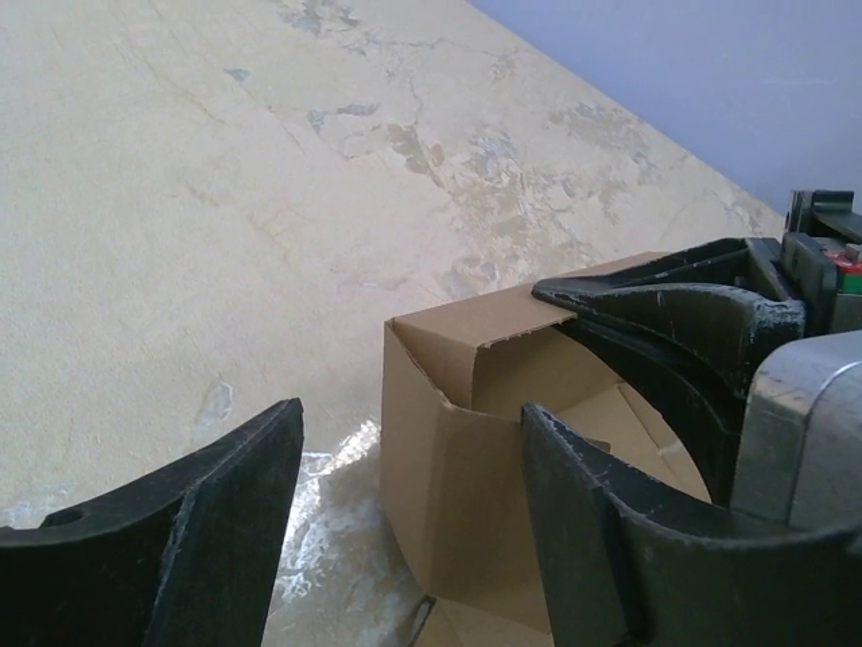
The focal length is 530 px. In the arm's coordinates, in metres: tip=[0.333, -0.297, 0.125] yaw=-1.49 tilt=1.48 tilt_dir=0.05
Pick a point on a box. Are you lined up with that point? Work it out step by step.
Box: at (468, 360)
Where the gripper would land if it went straight down: (345, 530)
Gap right in the picture: about 0.019 m
Gap up in the picture: about 0.024 m
Picture right, in the arm's axes = (cos(yaw), sin(yaw)) = (cos(-1.49), sin(-1.49)) = (0.081, -0.997)
Picture up, in the arm's axes = (-sin(yaw), cos(yaw)) = (0.997, 0.081)
Move = gap right * picture right + gap up * picture up = 0.019 * (0.081, -0.997) + 0.024 * (0.997, 0.081) = (0.025, -0.017) m
Goal = tip + move = (0.333, -0.297) + (0.025, -0.017) = (0.358, -0.314) m
Length of the move = sqrt(0.025^2 + (-0.017)^2) = 0.030 m
Lined up (within 0.02 m)? 0.030 >= 0.02, so no
